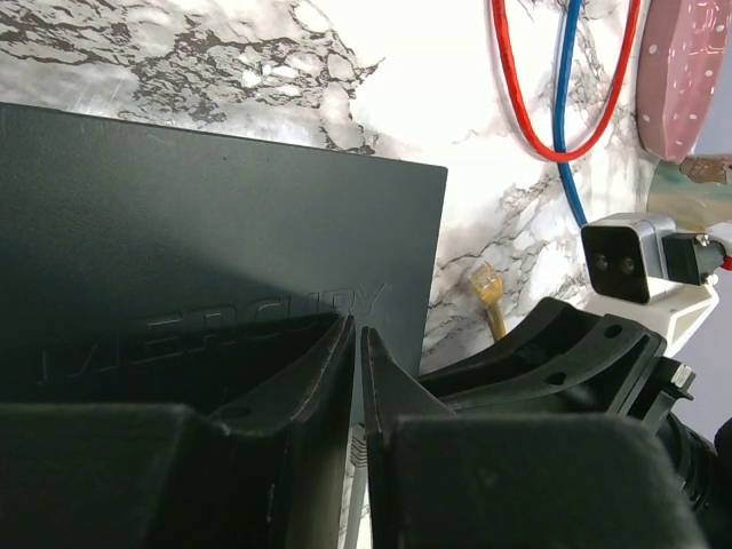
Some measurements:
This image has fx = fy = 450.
the surface at (606, 311) depth (from camera): 24 centimetres.
the surface at (336, 221) depth (from camera): 14 centimetres.
the surface at (49, 232) depth (from camera): 9 centimetres.
